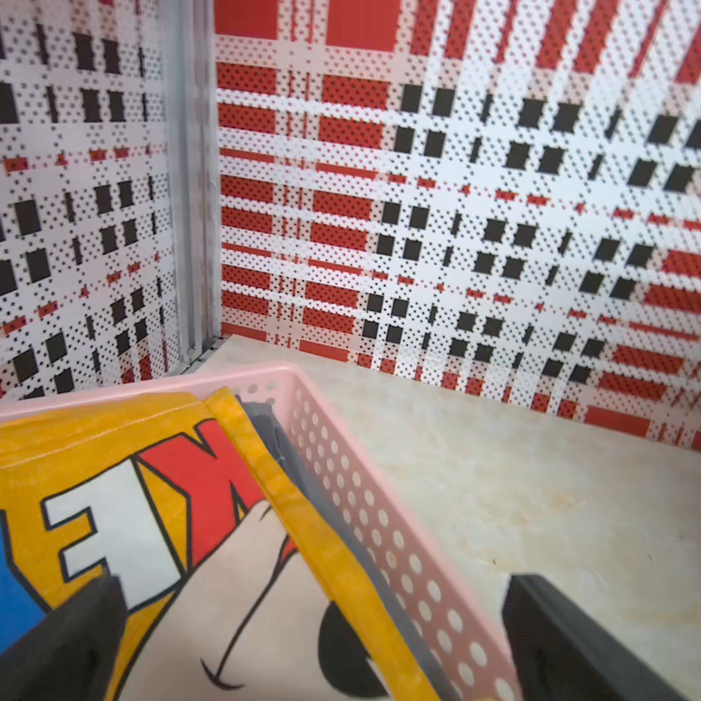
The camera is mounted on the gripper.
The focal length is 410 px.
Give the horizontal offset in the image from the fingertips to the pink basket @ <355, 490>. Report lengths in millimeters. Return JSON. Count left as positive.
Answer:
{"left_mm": -27}
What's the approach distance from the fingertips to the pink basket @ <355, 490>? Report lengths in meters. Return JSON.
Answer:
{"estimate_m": 0.135}
